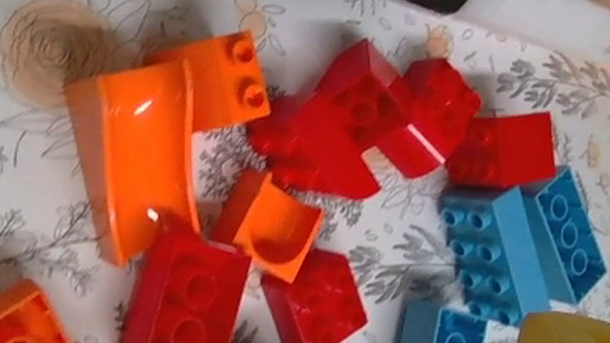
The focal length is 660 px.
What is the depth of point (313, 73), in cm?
28.3
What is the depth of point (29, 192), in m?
0.222
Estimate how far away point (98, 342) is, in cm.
23.0
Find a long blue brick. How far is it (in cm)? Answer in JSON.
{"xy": [491, 239], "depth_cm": 29.4}
